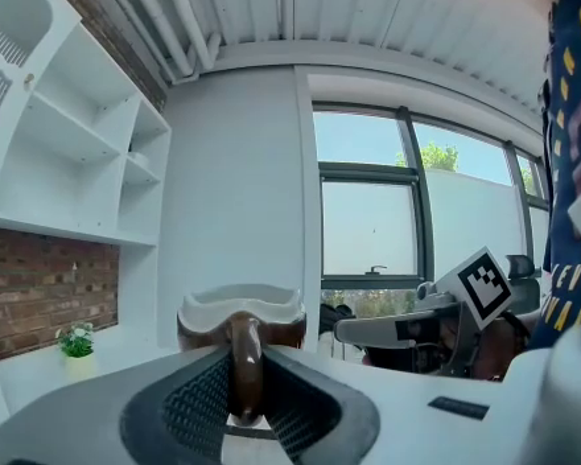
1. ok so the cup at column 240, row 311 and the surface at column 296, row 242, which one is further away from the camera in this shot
The surface at column 296, row 242.
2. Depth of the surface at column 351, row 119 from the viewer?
Approximately 170.3 cm.
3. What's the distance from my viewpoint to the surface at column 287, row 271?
Approximately 113.5 cm.
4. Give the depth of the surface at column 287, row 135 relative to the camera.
Approximately 128.8 cm.
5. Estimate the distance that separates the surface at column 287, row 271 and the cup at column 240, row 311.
Approximately 104.3 cm.
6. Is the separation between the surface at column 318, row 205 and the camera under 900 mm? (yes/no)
No.
